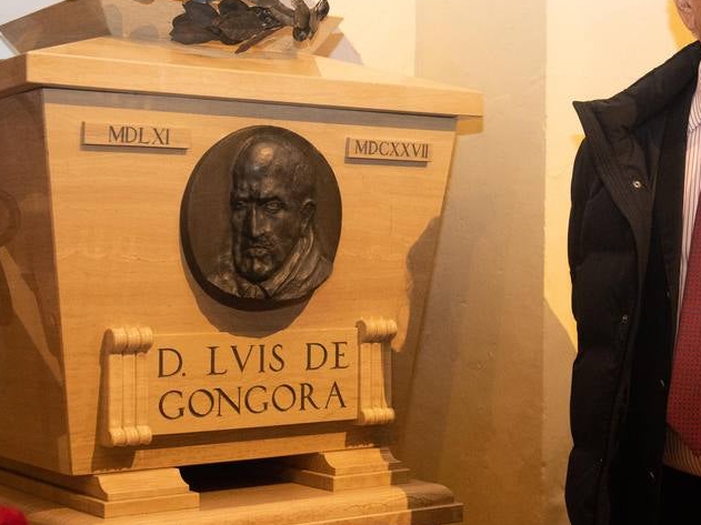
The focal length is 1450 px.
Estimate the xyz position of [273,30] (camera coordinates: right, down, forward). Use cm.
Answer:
(-12, -38, 236)

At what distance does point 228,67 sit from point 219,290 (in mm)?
342

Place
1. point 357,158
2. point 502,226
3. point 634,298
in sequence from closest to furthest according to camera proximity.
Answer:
point 634,298 → point 357,158 → point 502,226

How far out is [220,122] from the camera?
7.25ft

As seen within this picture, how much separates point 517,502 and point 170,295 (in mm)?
899

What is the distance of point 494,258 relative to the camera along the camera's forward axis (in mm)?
2809

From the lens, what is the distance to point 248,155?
221 cm

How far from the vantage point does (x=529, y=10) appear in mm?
2739

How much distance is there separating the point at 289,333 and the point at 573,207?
19.3 inches

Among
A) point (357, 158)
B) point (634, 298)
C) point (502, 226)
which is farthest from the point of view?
point (502, 226)

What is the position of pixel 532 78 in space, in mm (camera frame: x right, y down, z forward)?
(344, -349, 2721)

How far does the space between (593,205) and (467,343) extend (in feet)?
2.71

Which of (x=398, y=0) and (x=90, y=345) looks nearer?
(x=90, y=345)

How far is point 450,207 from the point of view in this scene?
2.93 m

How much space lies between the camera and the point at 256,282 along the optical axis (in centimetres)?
222

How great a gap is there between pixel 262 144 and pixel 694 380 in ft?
2.44

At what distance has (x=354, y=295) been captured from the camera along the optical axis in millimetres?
2366

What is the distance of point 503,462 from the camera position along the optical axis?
2.78 meters

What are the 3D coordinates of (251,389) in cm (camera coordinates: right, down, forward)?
(-15, 20, 227)

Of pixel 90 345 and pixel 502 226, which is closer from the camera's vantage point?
pixel 90 345

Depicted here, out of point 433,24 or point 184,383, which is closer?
point 184,383

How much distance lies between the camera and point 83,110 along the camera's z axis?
6.88 ft

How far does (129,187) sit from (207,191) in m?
0.12
